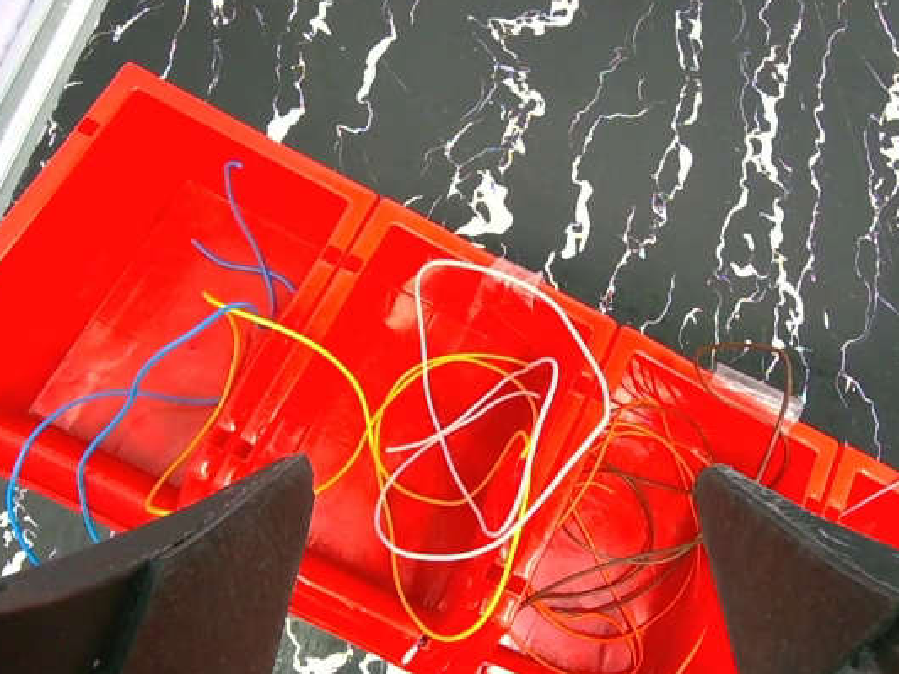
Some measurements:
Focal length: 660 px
**Question:** What side-to-side motion aligns the claw with the red plastic bin near column 93, row 277?
**Answer:** 20.2 cm left, more or less.

**Question:** Along the gripper's forward direction, how far do the fingertips have left to the red plastic bin near column 93, row 277?
**Answer:** That'd be 15.9 cm.

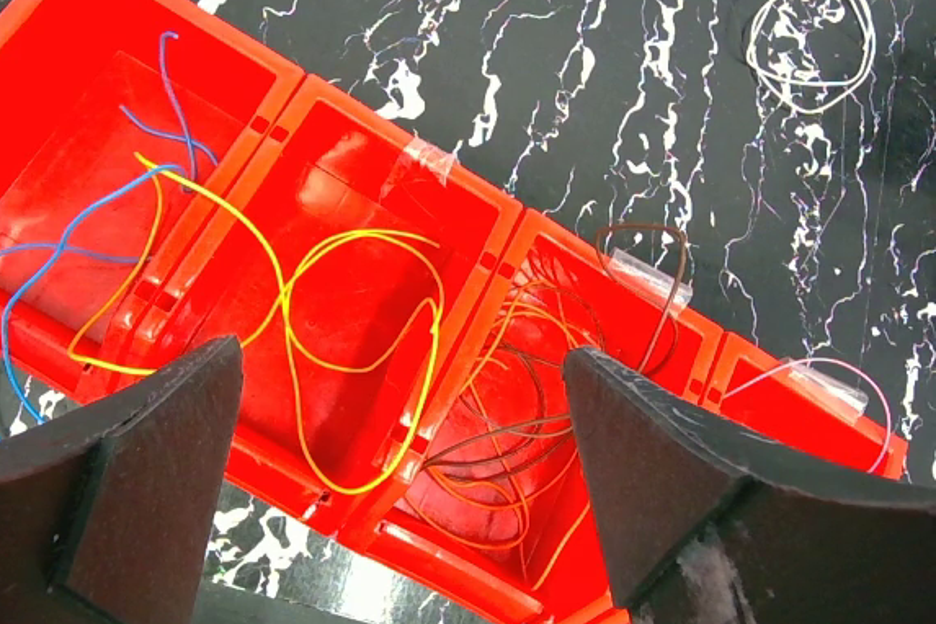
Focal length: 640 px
**Question:** What side-to-side motion aligns the claw with the red plastic bin near column 18, row 138?
**Answer:** 19.5 cm left, more or less.

**Question:** Along the gripper's forward direction, how far do the fingertips have left to the red plastic bin near column 18, row 138?
**Answer:** That'd be 17.0 cm.

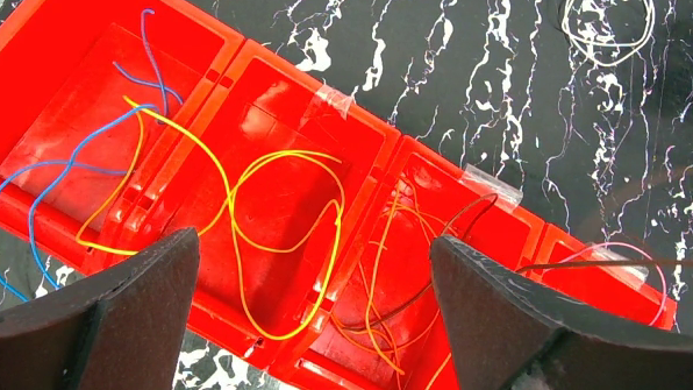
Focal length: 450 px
**Question:** What side-to-side motion aligns the claw with the red plastic bin near column 41, row 86?
**Answer:** 19.5 cm left, more or less.

**Question:** Along the gripper's forward direction, how far do the fingertips have left to the red plastic bin near column 41, row 86?
**Answer:** That'd be 17.0 cm.

